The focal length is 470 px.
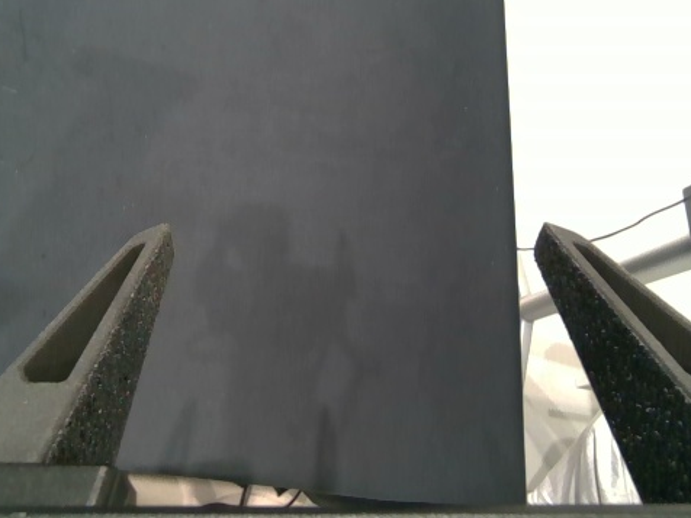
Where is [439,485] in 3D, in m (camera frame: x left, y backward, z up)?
(-0.074, -0.379, -0.180)

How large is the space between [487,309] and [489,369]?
0.054 metres

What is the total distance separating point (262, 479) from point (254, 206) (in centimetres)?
22.3

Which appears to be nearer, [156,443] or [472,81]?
[156,443]

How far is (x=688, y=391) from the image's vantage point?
0.078 meters

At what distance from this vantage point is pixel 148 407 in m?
0.337

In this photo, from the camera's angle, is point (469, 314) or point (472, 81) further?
point (472, 81)

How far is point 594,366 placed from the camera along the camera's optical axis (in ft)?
0.338

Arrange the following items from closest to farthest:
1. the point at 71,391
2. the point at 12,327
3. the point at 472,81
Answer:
the point at 71,391
the point at 12,327
the point at 472,81

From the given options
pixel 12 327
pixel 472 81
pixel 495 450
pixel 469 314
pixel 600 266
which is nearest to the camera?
pixel 600 266

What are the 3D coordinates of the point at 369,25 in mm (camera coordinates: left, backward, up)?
(-26, -526, 260)

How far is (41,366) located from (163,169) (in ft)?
1.170

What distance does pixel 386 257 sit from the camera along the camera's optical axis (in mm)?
434

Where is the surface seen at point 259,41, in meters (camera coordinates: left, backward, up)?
(0.089, -0.478, 0.224)

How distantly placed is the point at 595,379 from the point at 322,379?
296 millimetres

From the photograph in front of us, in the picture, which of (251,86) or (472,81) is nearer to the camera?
(251,86)

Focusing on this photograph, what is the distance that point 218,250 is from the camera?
0.393 m

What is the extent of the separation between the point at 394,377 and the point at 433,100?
0.297 meters

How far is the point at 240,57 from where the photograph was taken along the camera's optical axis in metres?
0.464

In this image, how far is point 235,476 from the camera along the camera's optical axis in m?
0.340

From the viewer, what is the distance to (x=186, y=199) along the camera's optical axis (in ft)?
1.311

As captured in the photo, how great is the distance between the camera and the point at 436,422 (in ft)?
1.298

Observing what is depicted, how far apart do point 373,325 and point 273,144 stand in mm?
192
